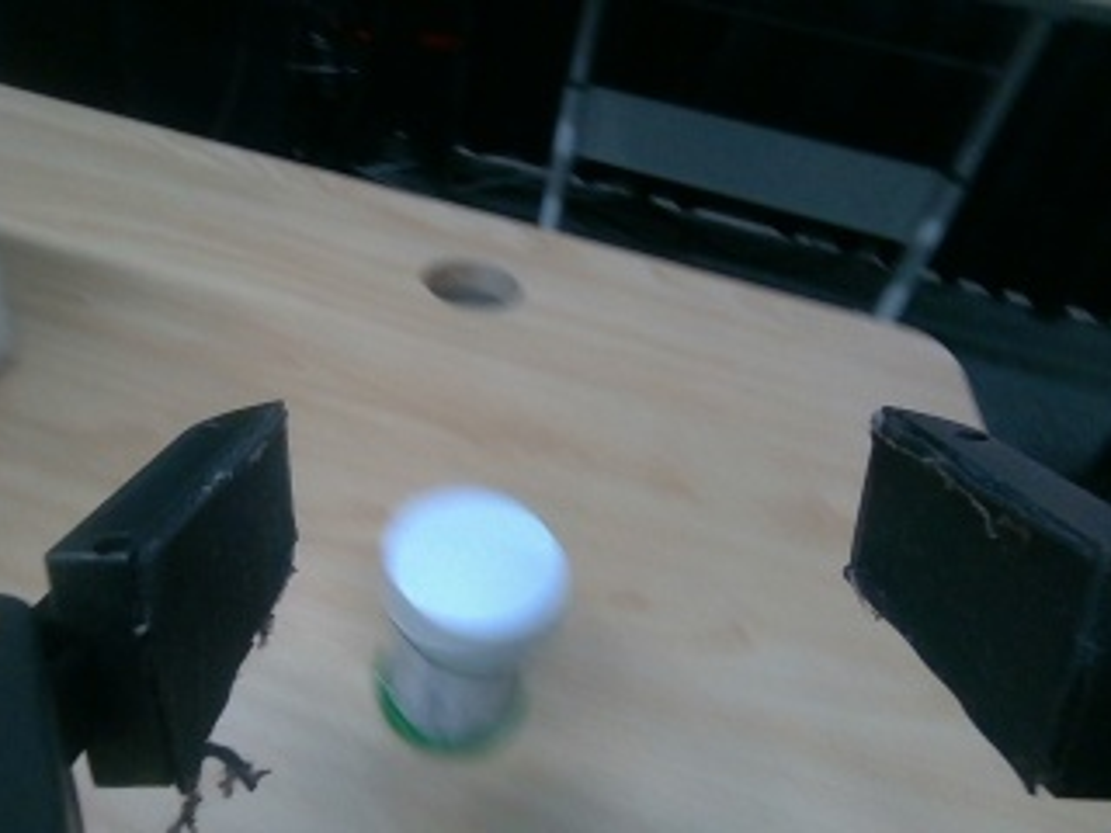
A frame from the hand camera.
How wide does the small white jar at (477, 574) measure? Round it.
about 4 centimeters

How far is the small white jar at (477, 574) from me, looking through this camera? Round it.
about 17 centimeters

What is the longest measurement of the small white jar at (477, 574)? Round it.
about 7 centimeters

